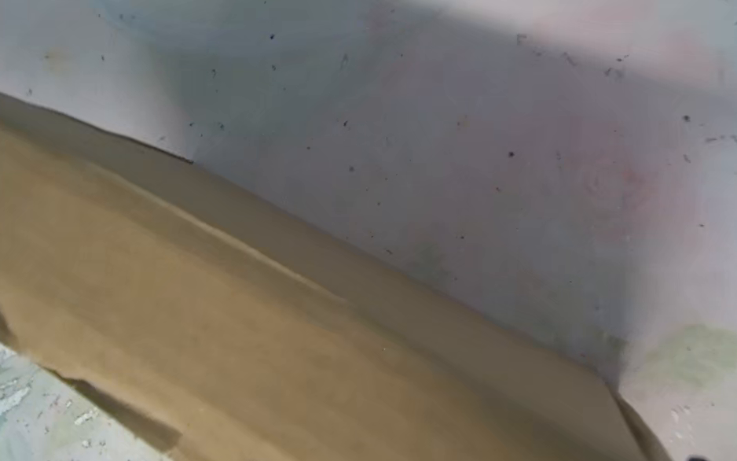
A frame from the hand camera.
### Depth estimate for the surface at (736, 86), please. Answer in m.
~0.246m

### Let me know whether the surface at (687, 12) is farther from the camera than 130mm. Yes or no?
Yes

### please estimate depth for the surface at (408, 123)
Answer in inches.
~12.3in

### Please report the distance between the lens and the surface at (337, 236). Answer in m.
~0.326m

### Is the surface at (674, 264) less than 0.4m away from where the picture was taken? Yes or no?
Yes

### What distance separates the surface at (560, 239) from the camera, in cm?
~27.7cm

